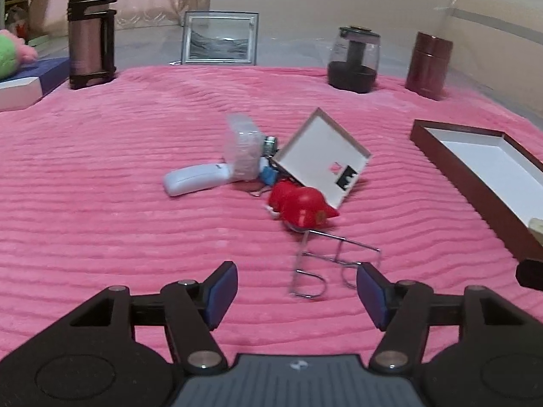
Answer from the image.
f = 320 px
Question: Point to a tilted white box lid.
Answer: x=322, y=159

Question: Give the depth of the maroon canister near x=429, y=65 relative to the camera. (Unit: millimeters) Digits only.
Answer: 781

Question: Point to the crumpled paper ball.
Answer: not in this picture

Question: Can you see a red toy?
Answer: yes

